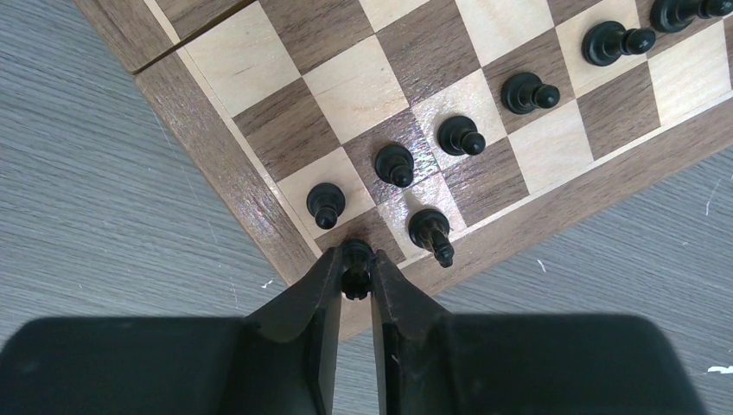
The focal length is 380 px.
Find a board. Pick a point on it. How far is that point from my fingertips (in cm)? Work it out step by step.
Where the fingertips would meet: at (354, 257), depth ~ 14.9 cm
Board: at (319, 79), depth ~ 13.8 cm
Ahead = object depth - fingertip depth = 13.8 - 14.9 = -1.1 cm
Right of the fingertips ~ -1.3 cm
Down from the fingertips ~ -6.7 cm
Total distance = sqrt(ahead**2 + right**2 + down**2) = sqrt((-1.1)**2 + (-1.3)**2 + (-6.7)**2) = 6.9 cm
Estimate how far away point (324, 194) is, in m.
0.148
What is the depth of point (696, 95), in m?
0.154
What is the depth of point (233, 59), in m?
0.133
